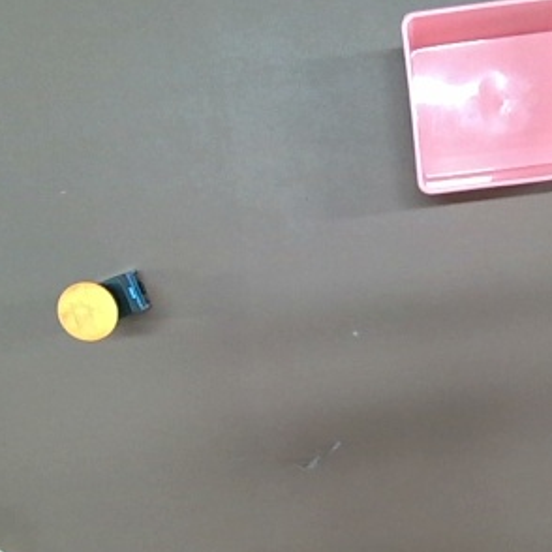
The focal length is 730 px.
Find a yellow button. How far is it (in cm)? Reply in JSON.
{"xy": [87, 310], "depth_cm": 46.9}
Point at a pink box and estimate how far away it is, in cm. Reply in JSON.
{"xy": [522, 85], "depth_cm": 51.0}
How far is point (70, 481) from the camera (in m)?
0.58
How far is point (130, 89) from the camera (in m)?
0.51
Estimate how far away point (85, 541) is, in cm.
59.0
